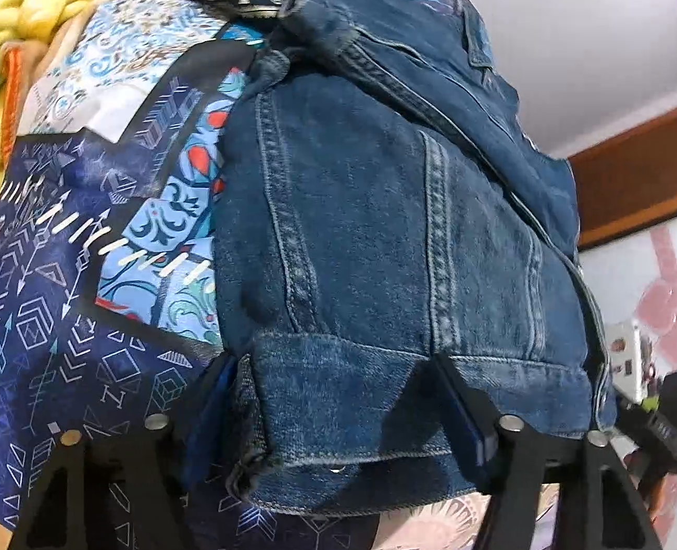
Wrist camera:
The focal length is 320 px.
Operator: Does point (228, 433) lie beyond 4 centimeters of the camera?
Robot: yes
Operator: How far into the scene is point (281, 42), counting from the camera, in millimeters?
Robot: about 160 millimeters
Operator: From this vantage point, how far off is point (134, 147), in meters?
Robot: about 0.138 meters
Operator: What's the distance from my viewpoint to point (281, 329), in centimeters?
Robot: about 11.1 centimeters
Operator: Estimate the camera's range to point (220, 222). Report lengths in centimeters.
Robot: about 13.7 centimeters
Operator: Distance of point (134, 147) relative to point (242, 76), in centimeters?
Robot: about 9.3 centimeters
